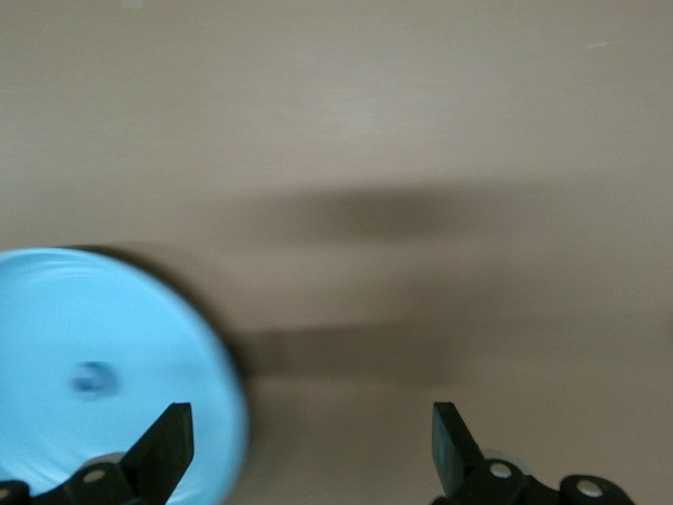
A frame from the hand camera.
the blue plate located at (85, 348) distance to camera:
25.2 centimetres
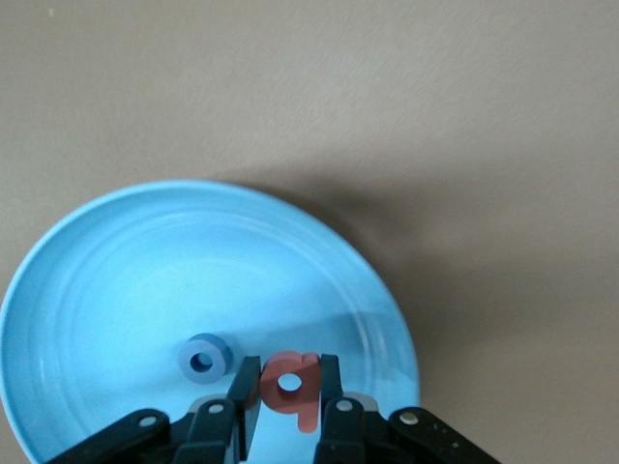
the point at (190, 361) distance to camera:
18.7 centimetres
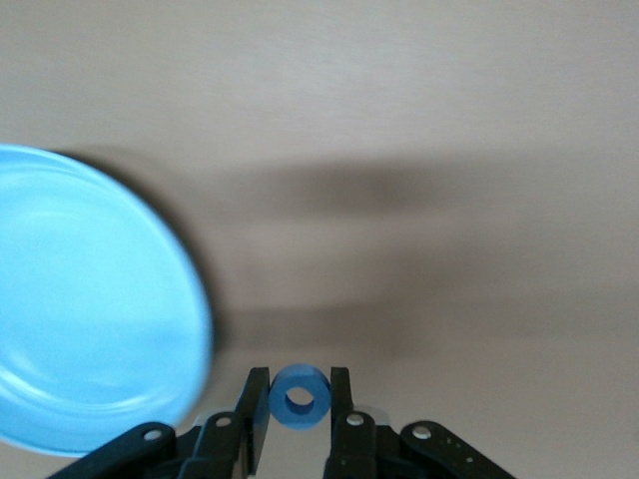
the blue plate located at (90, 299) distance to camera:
23.8 centimetres
